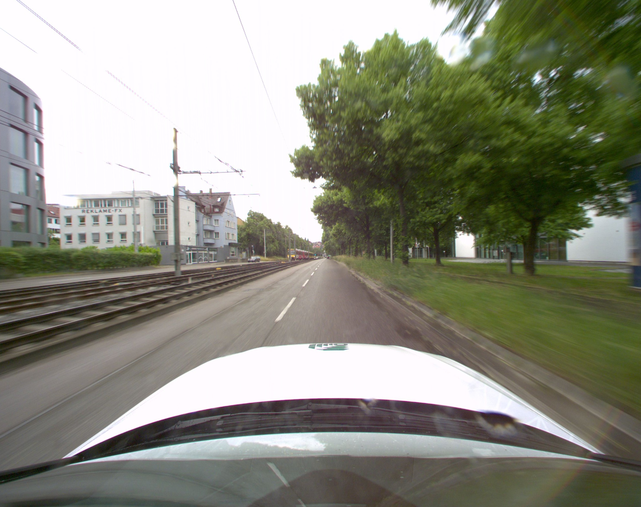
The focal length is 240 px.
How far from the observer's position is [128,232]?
4233 centimetres

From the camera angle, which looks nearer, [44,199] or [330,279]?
[330,279]

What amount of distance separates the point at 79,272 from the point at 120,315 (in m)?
21.4

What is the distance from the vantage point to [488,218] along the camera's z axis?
58.9ft

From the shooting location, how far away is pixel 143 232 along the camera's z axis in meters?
42.3

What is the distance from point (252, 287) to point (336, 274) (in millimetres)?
8150

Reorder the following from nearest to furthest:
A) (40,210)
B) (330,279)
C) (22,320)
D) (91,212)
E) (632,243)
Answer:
(22,320)
(632,243)
(330,279)
(40,210)
(91,212)

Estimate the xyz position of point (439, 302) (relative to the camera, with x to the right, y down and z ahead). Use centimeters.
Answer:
(255, 110, 534)

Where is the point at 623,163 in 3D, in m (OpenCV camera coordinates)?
(9.06, -2.64, 7.28)

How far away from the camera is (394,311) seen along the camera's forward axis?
6294mm

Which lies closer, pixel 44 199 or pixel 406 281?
pixel 406 281

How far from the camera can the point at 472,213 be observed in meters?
13.7

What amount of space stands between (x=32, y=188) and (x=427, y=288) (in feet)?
121

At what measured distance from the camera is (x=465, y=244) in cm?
5380

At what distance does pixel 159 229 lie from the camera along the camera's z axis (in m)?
44.9

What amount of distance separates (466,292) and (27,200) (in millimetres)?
36908

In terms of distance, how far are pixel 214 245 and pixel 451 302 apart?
59.8 metres

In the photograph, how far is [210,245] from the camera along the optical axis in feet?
186

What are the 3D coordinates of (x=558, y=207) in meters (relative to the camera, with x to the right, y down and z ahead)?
(13.39, -2.55, 13.78)

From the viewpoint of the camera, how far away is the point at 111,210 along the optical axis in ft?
139

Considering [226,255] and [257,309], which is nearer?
[257,309]

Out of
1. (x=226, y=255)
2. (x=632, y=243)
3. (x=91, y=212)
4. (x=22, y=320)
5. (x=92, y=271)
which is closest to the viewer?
(x=22, y=320)

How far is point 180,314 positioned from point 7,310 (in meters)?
4.71
